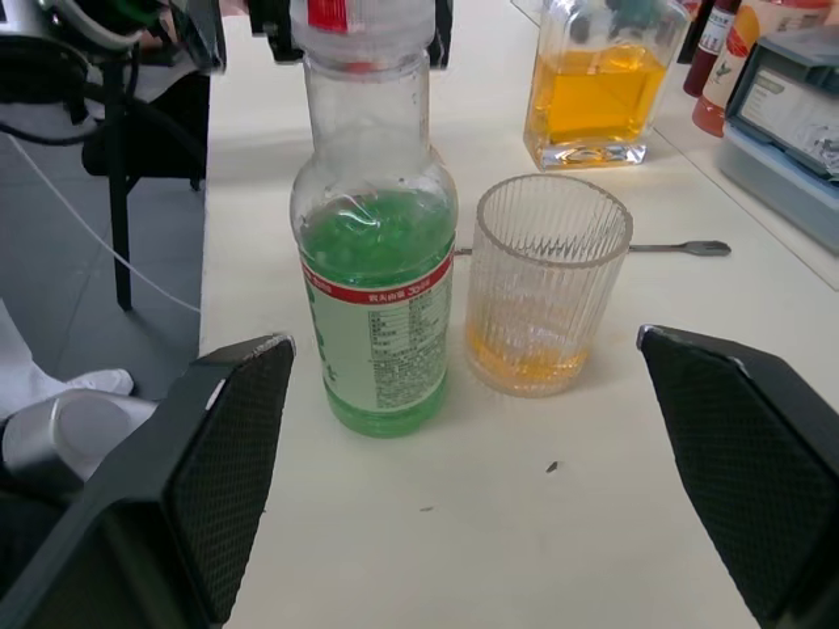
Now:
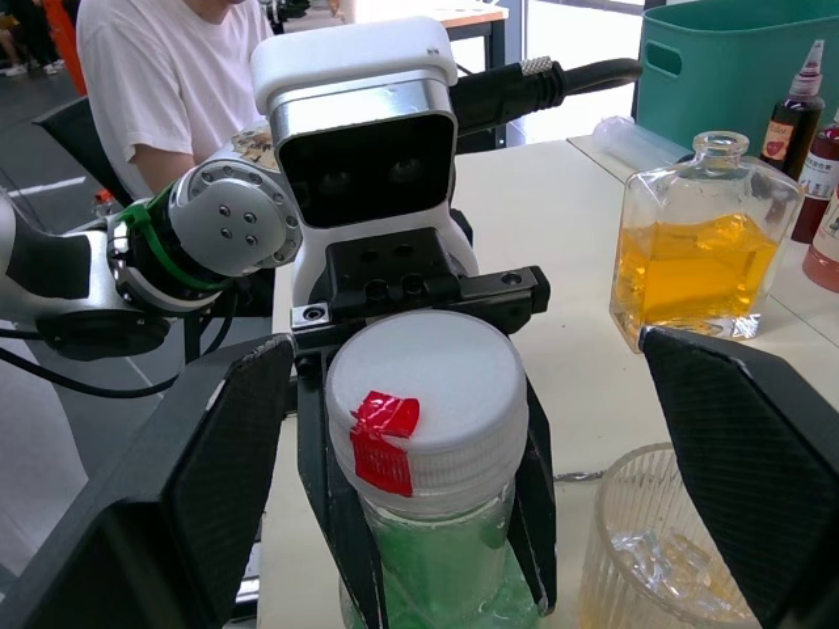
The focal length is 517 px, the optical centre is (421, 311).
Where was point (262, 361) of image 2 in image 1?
on the gripper
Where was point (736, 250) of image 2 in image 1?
[630, 74]
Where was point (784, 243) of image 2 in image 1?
[671, 69]
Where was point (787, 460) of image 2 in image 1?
on the gripper
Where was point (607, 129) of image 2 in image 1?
out of view
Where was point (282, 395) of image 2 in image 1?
on the gripper
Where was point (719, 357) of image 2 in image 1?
on the gripper
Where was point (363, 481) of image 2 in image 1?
moved
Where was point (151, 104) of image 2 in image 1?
out of view
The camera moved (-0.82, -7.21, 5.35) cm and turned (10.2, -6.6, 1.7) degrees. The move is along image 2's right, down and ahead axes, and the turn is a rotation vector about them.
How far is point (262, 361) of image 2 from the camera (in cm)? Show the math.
Match in image 1: it moves with the camera, so can't triangulate
Depth ~ 8.4 cm
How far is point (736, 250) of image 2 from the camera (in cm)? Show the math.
Match in image 1: (630, 74)
Lens distortion: small
Without the rotation = (630, 74) rotated by (-10.2, 6.6, -1.7) degrees = (681, 162)
Parallax in y = 162 - 250 = -88 px
Pixels from centre = 162 - 311 = -149 px
Depth = (focal length * move down - pixels from centre * move ahead) / parallax = (517 * (-7.21) - (-149) * 5.35) / (-88) = (-3727.57 - (-797.15)) / (-88) = -2930.42 / (-88) = 33.3 cm
